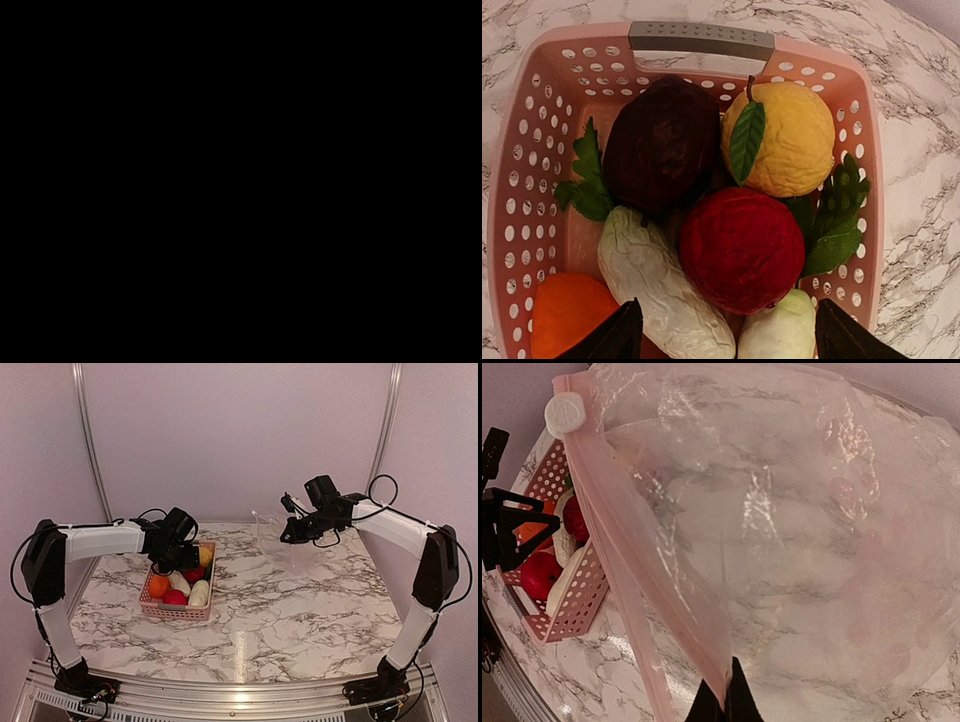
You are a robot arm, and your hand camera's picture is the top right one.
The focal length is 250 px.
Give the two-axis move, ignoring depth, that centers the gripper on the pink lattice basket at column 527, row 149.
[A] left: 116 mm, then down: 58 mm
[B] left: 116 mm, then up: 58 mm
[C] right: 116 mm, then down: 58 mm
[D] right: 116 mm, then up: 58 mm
B

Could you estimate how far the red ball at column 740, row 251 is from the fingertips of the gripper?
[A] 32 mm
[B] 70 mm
A

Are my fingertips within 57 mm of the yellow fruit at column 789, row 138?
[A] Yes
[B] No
B

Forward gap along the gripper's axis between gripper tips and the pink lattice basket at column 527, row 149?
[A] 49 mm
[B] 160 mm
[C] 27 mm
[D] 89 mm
A

